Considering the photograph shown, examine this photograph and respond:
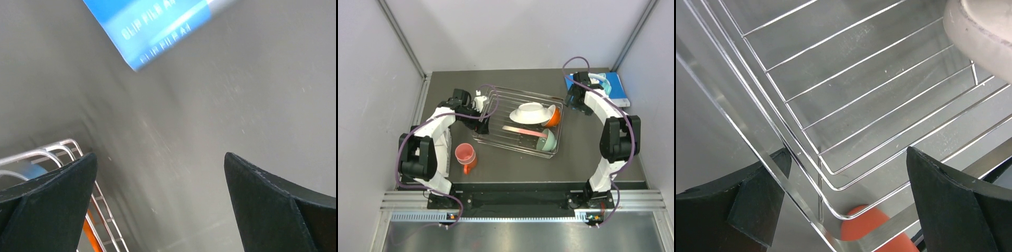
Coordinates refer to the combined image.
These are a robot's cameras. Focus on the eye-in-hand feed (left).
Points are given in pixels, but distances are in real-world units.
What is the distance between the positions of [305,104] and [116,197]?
0.232 meters

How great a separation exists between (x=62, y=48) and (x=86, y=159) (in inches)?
5.12

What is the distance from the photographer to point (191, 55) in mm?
204

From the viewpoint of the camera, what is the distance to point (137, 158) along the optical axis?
0.236 metres

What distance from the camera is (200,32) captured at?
0.650 feet

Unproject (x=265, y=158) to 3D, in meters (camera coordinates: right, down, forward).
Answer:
(0.109, 0.037, 0.239)

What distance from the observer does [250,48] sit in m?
0.203

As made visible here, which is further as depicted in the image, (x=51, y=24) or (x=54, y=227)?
(x=51, y=24)

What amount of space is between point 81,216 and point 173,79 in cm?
14.5

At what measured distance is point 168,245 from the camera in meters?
0.275

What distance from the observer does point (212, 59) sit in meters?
0.206

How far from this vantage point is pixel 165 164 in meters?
0.239

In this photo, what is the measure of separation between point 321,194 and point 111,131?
18.8 centimetres

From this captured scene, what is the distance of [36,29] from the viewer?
0.194m

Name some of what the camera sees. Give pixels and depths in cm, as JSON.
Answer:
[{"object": "book", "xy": [155, 23], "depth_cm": 18.2}]

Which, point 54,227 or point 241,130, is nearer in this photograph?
point 54,227

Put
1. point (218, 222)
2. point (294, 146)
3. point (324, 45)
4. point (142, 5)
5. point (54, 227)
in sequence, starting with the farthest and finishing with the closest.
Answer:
point (218, 222) → point (294, 146) → point (324, 45) → point (142, 5) → point (54, 227)

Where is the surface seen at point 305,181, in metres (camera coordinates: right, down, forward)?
(0.161, 0.066, 0.249)
